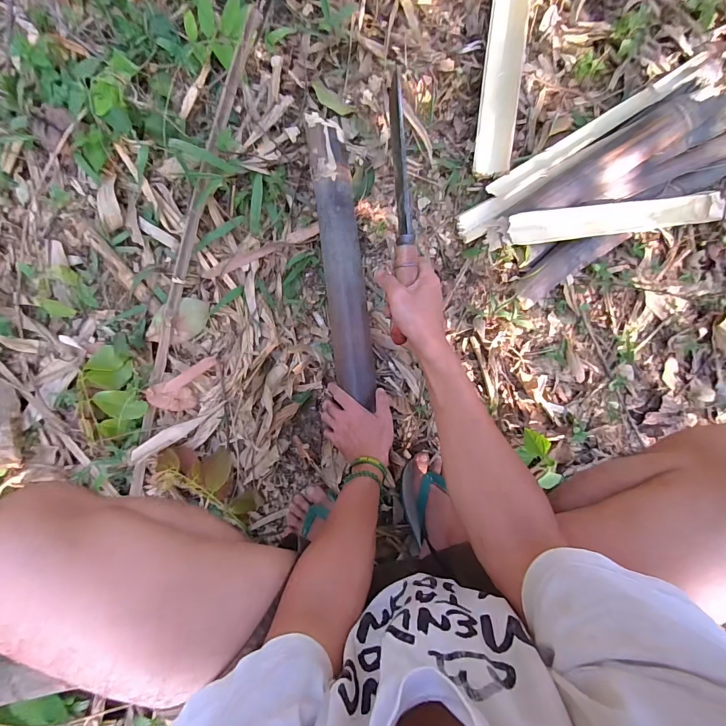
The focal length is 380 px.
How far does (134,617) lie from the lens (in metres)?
0.326

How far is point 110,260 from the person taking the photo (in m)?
0.675

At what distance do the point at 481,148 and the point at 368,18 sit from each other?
32.7cm

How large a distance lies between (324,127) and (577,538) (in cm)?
70.6

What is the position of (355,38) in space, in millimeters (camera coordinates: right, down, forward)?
(-14, -620, 712)

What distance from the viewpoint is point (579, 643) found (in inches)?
9.64

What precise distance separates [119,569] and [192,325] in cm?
45.6

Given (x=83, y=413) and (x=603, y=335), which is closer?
(x=83, y=413)

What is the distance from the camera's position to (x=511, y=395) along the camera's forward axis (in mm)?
730

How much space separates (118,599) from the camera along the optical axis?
0.322m

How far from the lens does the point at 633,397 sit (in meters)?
0.751

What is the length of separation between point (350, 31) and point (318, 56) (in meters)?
0.074

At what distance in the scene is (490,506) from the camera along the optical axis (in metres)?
0.371

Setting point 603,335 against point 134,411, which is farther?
point 603,335

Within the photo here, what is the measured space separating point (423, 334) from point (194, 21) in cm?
71.3

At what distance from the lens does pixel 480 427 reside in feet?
1.320

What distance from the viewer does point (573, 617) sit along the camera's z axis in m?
0.260

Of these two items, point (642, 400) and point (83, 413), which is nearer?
point (83, 413)

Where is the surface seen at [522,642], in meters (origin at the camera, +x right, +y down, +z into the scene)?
(0.114, 0.199, 0.270)

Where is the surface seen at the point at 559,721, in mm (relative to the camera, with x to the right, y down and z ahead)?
(108, 196, 208)

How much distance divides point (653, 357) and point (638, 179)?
35.3 centimetres
